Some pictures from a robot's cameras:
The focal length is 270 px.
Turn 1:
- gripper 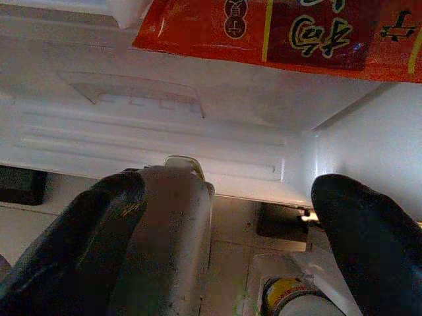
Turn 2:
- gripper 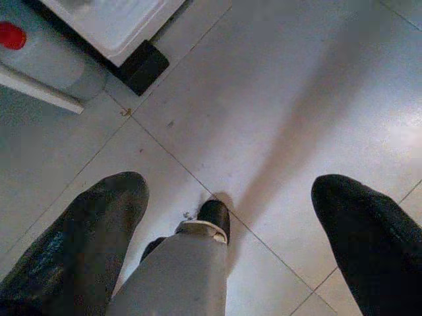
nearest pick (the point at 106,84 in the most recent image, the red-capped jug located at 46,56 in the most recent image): red-capped jug located at 46,56 in the most recent image
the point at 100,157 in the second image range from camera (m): 0.67
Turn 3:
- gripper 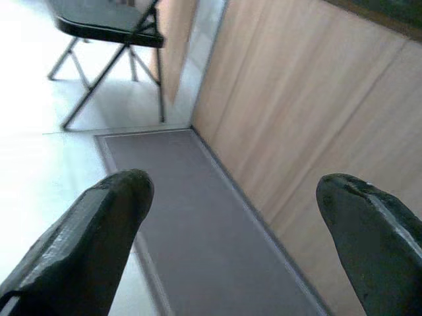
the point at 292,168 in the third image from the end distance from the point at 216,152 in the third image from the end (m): 0.12
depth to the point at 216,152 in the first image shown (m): 0.41
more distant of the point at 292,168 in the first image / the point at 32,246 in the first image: point at 292,168 in the first image
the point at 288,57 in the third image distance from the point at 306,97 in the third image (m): 0.14
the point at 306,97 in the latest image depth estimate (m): 0.79
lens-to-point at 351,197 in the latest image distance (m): 0.08
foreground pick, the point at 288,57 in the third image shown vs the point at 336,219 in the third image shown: point at 336,219 in the third image shown
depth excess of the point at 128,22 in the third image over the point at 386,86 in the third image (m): 0.44
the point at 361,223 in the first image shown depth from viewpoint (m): 0.07
